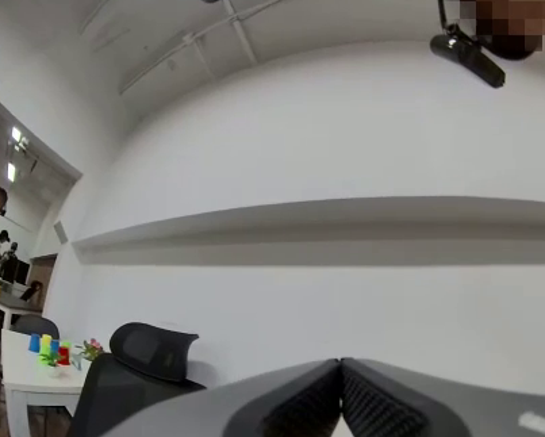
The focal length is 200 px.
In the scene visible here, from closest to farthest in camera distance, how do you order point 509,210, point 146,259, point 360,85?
point 509,210 < point 360,85 < point 146,259

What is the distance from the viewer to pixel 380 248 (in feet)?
1.91

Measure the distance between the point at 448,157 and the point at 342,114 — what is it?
0.45 metres

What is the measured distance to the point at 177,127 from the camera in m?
1.44

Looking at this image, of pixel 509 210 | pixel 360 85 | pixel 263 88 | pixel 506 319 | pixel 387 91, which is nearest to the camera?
pixel 506 319

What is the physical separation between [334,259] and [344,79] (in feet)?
3.14

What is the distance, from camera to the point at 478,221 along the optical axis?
0.46 m

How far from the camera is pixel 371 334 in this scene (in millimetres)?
462

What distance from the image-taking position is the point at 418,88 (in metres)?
0.74

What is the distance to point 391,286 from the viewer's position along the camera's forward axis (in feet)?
1.67

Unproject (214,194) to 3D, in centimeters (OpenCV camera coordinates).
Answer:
(-21.9, -9.4, 80.3)

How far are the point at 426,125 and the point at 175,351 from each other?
109.8 cm

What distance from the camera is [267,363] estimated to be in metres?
0.54

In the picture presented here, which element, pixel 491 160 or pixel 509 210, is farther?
pixel 491 160

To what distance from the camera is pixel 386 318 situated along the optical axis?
467 millimetres

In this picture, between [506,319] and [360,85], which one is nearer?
[506,319]

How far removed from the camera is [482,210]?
0.41m

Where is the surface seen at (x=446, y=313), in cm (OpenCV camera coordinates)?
(48.6, 25.6, 39.3)

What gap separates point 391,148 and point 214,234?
2.507ft

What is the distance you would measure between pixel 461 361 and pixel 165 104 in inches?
113.05

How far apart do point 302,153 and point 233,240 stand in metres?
0.43

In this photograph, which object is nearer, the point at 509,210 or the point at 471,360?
the point at 471,360

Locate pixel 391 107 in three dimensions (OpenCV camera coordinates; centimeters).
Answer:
(44.6, -47.7, 71.1)
